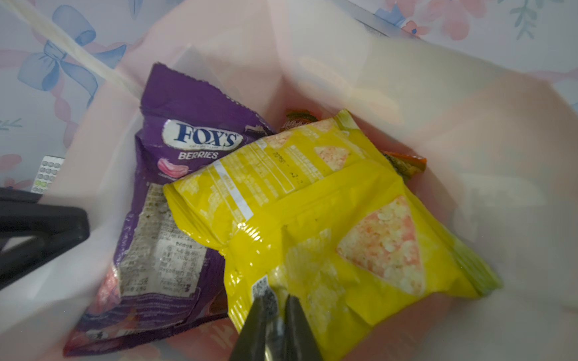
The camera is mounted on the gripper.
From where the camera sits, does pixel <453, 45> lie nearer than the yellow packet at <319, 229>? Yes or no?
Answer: No.
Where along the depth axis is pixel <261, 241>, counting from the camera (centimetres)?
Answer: The camera is 9.7 cm from pixel <261, 241>.
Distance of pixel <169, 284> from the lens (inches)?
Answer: Pixel <169, 284> sits about 5.0 in away.
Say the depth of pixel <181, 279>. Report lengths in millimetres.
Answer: Estimated at 128 mm.
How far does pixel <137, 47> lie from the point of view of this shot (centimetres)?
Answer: Depth: 9.3 cm.
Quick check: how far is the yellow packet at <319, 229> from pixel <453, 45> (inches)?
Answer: approx 16.6 in
